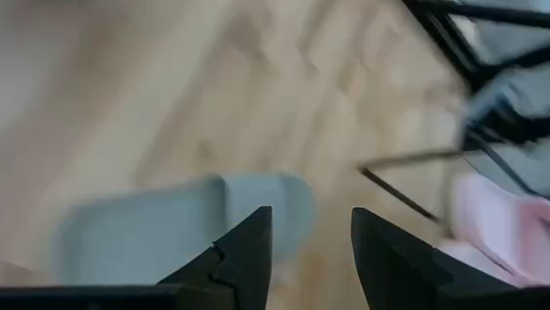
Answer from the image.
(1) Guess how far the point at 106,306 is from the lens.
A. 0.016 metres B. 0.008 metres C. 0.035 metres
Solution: C.
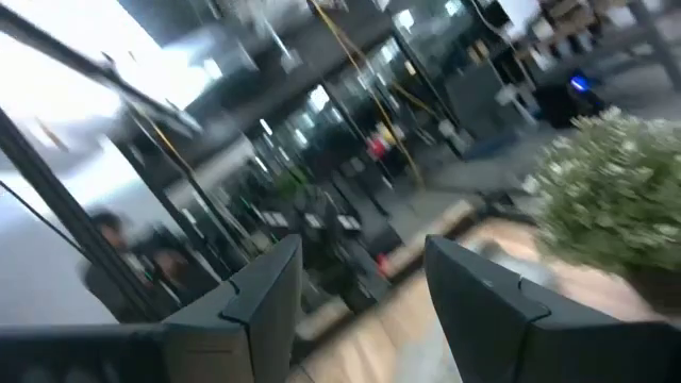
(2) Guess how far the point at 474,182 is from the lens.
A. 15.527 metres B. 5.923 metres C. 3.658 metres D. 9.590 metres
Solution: C.
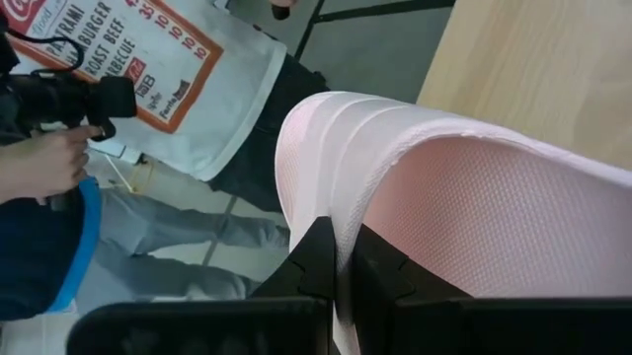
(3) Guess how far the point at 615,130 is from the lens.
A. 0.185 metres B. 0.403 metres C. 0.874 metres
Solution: A.
